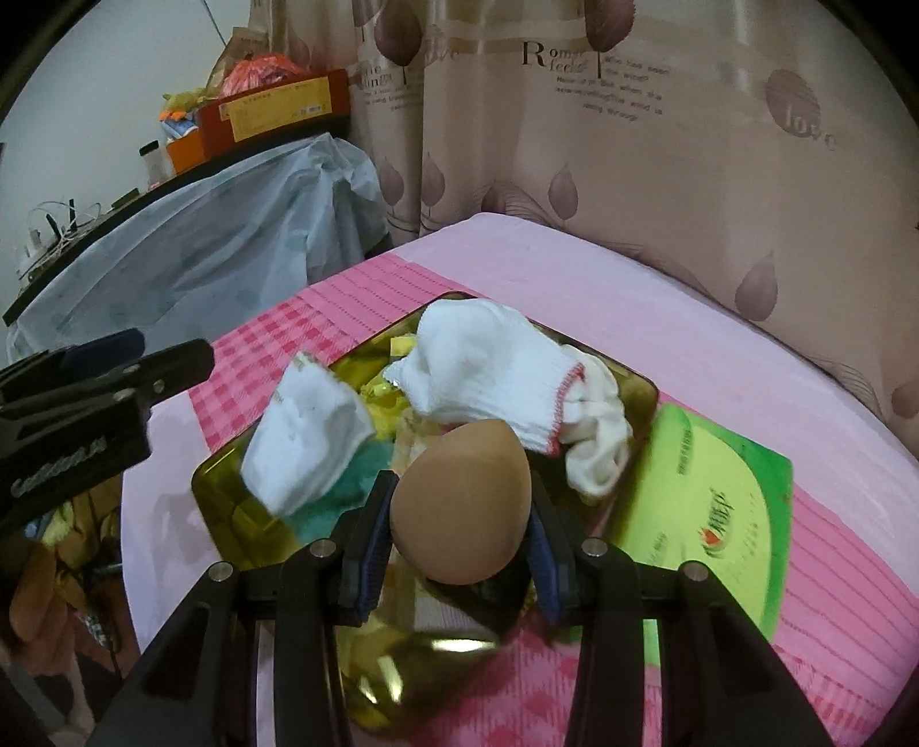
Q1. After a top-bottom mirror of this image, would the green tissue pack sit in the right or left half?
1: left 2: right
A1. 2: right

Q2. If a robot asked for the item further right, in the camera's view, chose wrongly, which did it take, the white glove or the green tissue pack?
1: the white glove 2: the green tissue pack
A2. 1: the white glove

